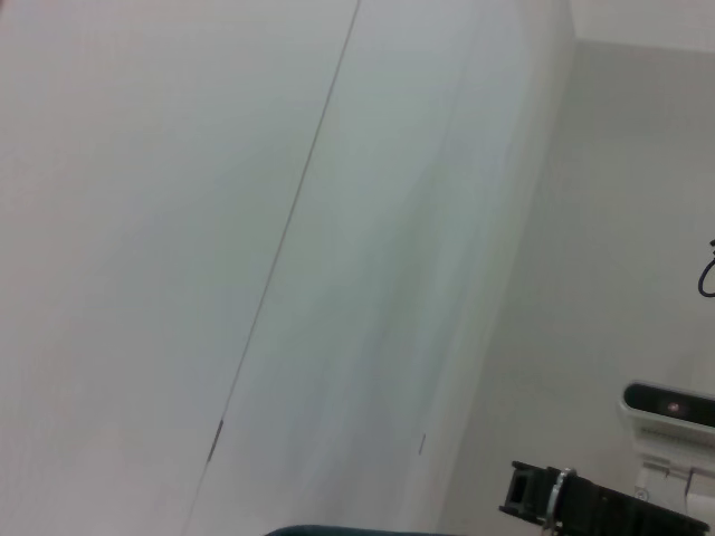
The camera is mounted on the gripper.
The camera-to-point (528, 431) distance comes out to 66.8 inches.
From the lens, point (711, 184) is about 66.7 inches away.
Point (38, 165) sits 17.6 inches from the camera.
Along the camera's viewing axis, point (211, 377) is 26.6 inches out.
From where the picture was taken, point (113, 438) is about 22.6 inches away.
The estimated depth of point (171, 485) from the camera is 26.0 inches.
